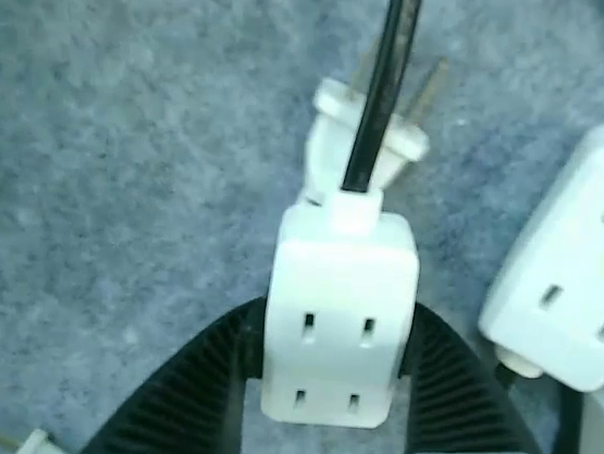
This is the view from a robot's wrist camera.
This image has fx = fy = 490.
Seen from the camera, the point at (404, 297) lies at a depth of 9.7 centimetres.
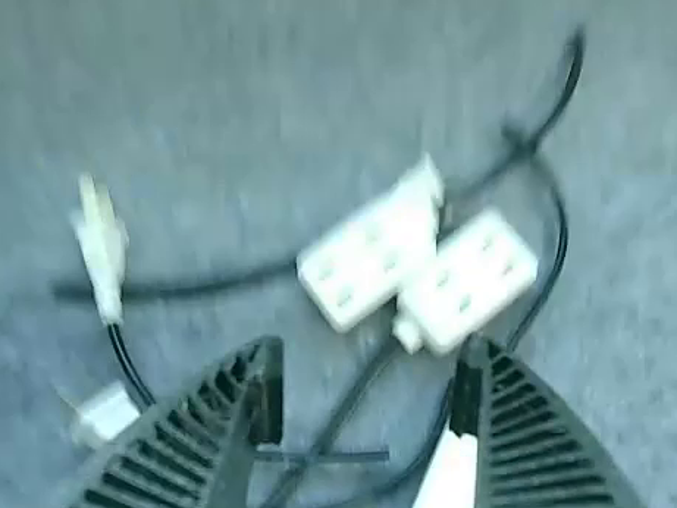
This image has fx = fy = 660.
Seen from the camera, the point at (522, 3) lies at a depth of 28.8 centimetres.
